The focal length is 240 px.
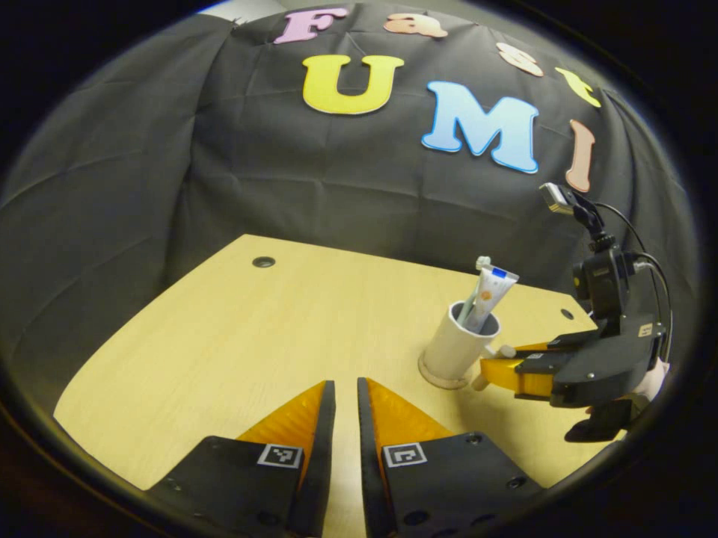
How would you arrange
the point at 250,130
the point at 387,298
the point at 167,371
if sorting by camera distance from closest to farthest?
1. the point at 167,371
2. the point at 387,298
3. the point at 250,130

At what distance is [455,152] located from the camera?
0.656 meters

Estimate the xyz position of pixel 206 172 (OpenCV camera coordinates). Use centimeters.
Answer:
(-62.8, -46.8, 77.6)

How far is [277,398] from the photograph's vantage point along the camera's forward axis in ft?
0.892

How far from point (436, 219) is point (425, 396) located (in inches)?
24.42

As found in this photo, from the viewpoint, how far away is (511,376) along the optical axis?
212mm

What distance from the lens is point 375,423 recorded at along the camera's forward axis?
3.82 inches

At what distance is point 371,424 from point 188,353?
35.7 cm

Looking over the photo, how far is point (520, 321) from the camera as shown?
52.0cm

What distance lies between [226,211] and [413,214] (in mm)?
719

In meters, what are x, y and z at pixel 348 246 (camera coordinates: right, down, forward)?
(-0.037, -0.087, 0.826)

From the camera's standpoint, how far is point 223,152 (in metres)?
0.737

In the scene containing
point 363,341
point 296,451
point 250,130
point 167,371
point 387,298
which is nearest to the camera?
point 296,451

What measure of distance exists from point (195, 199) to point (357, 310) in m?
0.900

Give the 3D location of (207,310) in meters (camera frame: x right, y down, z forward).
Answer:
(-0.301, 0.094, 0.402)

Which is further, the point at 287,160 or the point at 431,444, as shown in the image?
the point at 287,160

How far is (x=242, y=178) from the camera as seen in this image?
2.539 ft

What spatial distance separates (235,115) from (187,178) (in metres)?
0.389

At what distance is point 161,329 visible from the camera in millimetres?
320

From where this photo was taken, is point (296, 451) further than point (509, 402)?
No

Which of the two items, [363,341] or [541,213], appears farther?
[541,213]

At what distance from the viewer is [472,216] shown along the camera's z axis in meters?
0.728

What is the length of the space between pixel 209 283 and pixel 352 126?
695mm
